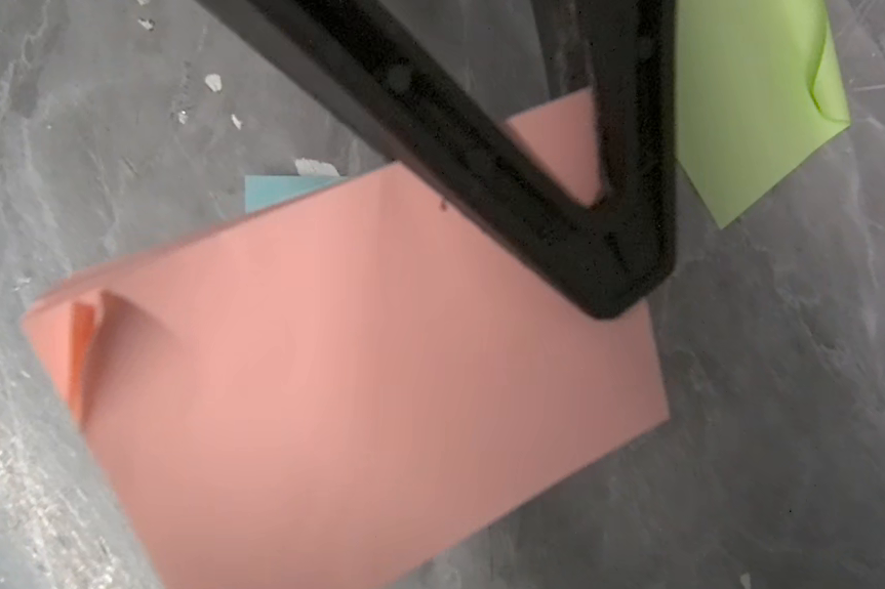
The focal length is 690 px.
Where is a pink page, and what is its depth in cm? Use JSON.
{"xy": [326, 377], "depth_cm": 9.1}
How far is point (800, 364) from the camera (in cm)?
22.5
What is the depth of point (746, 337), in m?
0.221
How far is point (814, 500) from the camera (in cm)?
22.5
